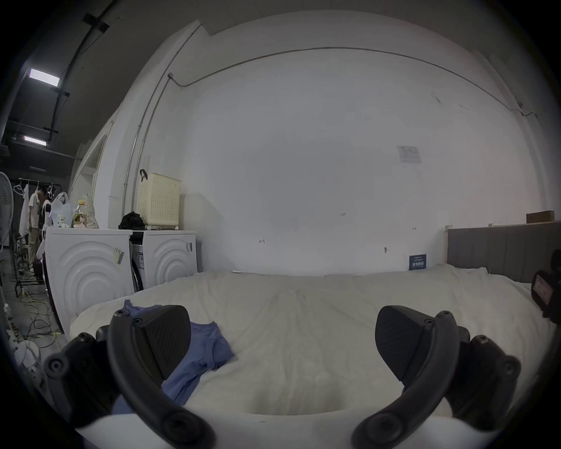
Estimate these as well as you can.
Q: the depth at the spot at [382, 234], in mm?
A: Maybe 1126 millimeters.
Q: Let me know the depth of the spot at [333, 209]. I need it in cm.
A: 122.6 centimeters or so.
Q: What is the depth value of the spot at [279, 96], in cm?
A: Looks like 138.6 centimeters.
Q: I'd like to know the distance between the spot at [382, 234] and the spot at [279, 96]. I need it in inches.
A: Close to 63.7 inches.
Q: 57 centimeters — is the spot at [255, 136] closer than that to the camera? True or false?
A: false
